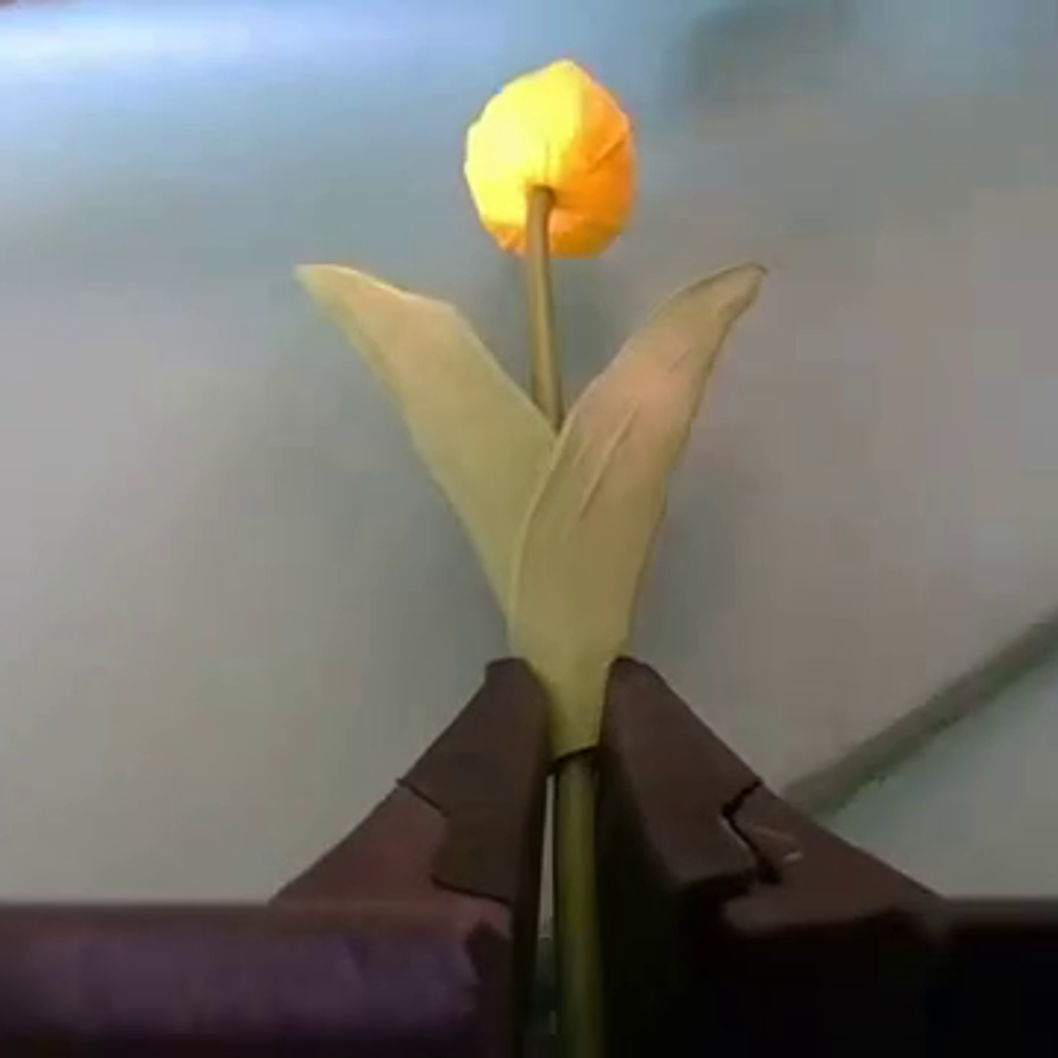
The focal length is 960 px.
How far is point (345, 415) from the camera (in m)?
0.190
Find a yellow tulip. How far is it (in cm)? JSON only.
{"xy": [551, 133], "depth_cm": 16.3}
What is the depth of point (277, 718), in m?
0.147
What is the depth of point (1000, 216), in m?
0.206
